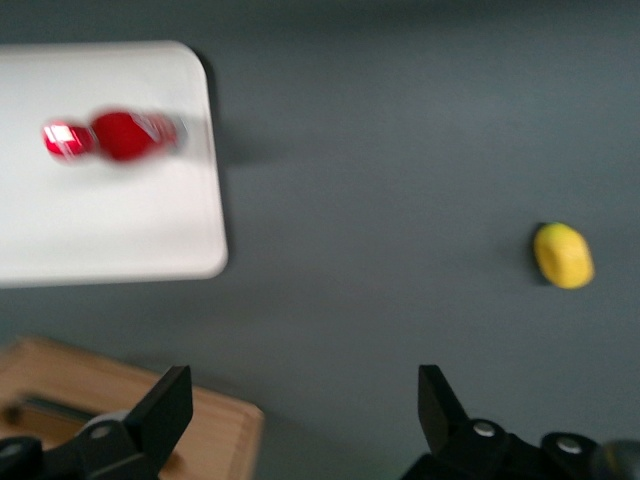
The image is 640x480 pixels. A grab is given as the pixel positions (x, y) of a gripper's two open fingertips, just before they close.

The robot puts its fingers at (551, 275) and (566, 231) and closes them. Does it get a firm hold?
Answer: No

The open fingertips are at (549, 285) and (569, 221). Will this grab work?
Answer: Yes

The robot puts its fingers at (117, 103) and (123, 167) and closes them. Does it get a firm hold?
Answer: No

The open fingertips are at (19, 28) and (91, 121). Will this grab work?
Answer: No

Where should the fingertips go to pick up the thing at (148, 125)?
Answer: [[90, 106], [107, 169]]

